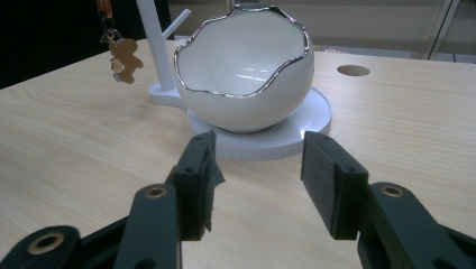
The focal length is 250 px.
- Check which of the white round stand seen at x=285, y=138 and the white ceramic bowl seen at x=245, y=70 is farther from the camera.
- The white ceramic bowl.
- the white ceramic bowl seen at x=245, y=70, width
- 12.1 cm.
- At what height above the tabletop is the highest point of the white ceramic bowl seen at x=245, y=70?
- 11.3 cm.
